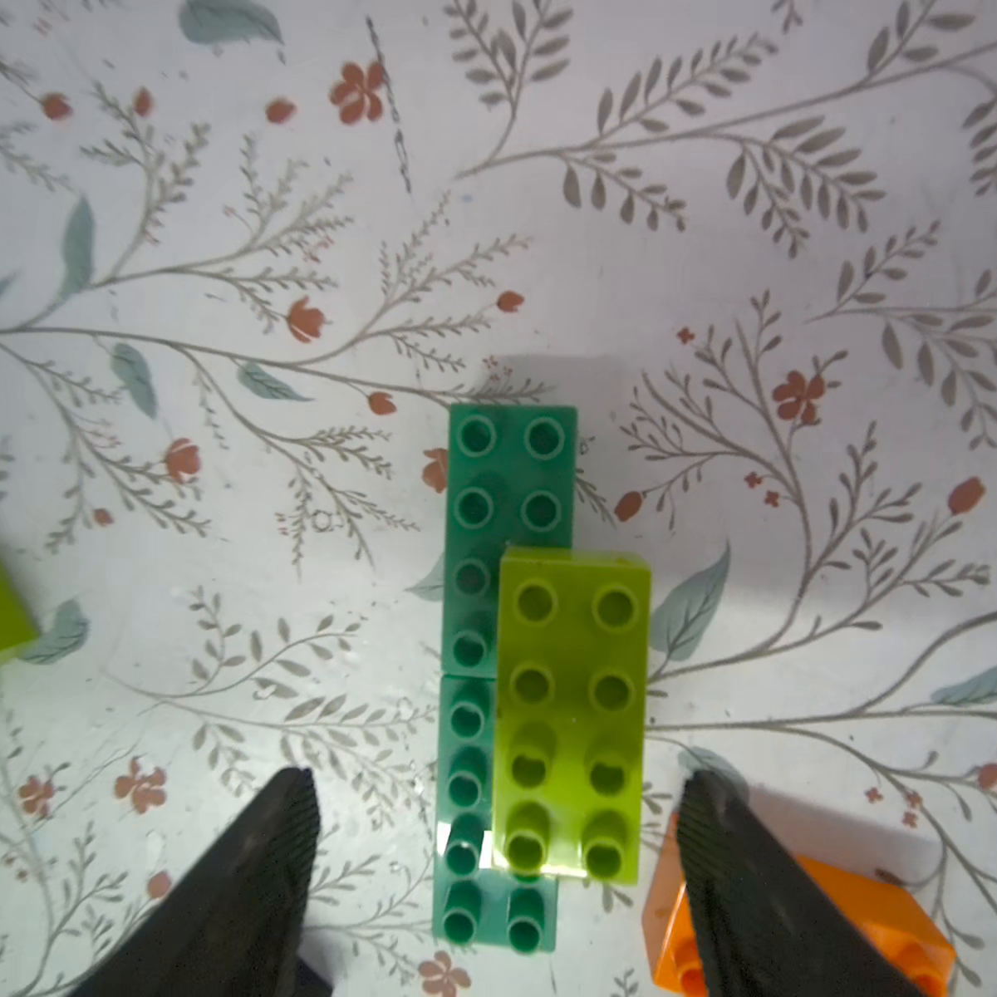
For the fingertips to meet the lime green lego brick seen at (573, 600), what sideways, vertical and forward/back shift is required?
Looks like 1.5 centimeters right, 1.6 centimeters up and 3.2 centimeters forward.
